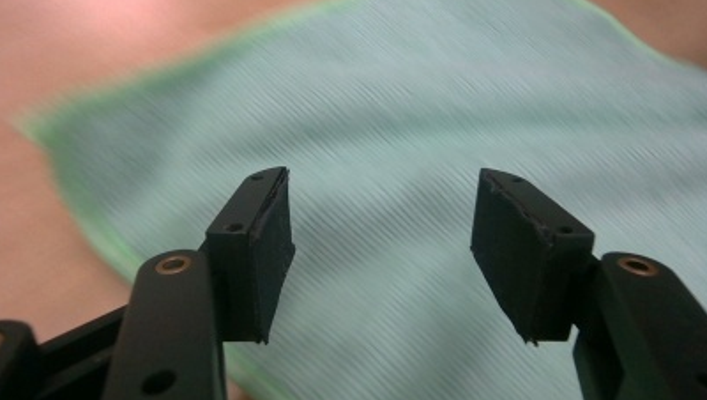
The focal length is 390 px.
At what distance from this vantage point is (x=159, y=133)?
0.143 m

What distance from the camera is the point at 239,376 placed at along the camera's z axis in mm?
112

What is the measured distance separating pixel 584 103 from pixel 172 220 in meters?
0.180

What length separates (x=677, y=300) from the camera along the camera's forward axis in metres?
0.060

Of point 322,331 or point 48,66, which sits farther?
point 48,66

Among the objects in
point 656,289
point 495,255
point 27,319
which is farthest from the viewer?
point 27,319

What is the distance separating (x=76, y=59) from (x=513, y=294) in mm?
177

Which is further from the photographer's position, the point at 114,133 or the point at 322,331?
the point at 114,133

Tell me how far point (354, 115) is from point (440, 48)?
0.058 m

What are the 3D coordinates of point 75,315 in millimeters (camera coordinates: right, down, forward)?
(-82, 34, 114)

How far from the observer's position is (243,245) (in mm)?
71

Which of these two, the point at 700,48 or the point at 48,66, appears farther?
the point at 700,48

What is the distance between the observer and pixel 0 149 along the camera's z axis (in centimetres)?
13.3

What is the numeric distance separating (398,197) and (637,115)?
125 mm

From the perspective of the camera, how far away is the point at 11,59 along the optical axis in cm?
14.9

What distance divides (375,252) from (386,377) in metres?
0.040

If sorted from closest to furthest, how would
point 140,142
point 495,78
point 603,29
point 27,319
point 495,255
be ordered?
point 495,255 → point 27,319 → point 140,142 → point 495,78 → point 603,29

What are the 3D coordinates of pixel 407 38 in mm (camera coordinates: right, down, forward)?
(25, -75, 178)

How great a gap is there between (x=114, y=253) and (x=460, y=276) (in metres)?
0.114

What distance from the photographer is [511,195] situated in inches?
3.34

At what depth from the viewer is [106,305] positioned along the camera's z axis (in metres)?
0.116

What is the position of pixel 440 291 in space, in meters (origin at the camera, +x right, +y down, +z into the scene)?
(0.030, 0.031, 0.129)

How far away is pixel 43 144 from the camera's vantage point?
136 millimetres
